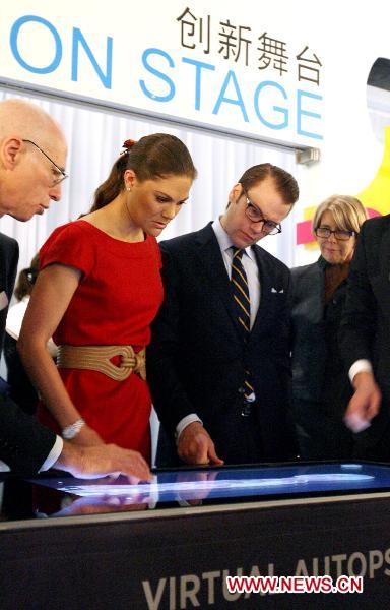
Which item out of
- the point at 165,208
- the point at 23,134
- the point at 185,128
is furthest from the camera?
the point at 185,128

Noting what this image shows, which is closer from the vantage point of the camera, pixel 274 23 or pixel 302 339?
pixel 302 339

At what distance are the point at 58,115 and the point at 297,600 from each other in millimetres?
2526

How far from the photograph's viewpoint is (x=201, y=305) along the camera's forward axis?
178 centimetres

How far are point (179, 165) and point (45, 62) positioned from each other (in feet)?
4.25

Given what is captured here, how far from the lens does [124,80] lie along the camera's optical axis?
280 cm

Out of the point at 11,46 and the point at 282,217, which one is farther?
the point at 11,46

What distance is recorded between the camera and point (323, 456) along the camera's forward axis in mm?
2123

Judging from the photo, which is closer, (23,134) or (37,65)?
(23,134)

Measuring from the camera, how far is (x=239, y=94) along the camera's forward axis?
3070 mm

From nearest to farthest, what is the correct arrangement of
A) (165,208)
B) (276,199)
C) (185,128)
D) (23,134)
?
(23,134)
(165,208)
(276,199)
(185,128)

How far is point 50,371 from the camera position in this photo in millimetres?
1308

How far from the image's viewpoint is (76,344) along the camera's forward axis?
1514 mm

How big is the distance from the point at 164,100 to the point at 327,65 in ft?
3.11

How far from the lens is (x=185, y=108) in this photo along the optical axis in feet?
9.75

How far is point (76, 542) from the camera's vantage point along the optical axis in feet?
2.34

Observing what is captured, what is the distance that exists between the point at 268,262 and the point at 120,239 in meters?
0.50

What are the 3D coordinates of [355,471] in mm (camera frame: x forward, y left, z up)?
(1183, -252, -260)

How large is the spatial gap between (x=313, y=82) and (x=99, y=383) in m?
2.23

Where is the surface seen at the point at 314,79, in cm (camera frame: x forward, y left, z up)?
(331, -52, 99)

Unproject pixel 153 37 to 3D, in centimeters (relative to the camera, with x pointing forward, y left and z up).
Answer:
(287, 16, 102)

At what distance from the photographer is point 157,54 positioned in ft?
9.41

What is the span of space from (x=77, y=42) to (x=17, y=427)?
1990 mm
